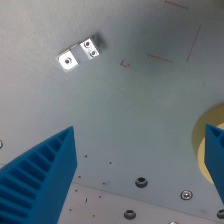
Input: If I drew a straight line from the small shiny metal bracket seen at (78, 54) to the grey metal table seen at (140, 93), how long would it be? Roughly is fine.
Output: Roughly 96 millimetres.
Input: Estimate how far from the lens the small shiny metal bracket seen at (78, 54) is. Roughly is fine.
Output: Roughly 387 millimetres from the viewpoint.
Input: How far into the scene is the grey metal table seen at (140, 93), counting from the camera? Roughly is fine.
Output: About 425 millimetres from the camera.
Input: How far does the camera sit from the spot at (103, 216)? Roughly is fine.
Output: Estimated at 511 millimetres.
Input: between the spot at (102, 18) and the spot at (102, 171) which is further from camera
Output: The spot at (102, 171) is the farther one.
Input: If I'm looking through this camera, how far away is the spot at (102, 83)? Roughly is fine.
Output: I'd estimate 423 millimetres.
